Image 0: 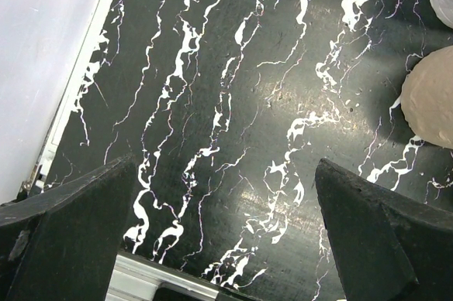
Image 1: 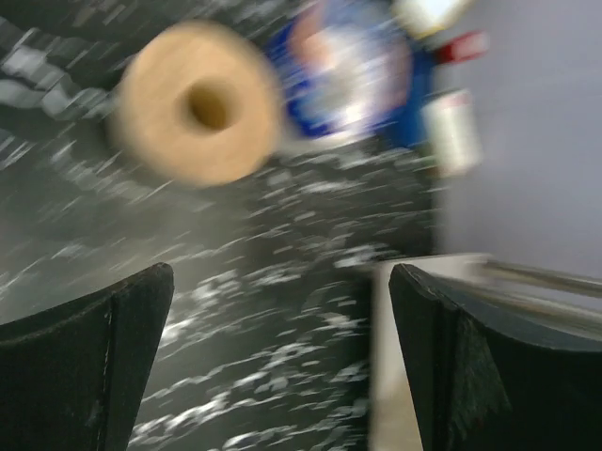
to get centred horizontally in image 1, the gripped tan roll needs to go right.
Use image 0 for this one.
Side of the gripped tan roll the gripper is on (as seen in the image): left
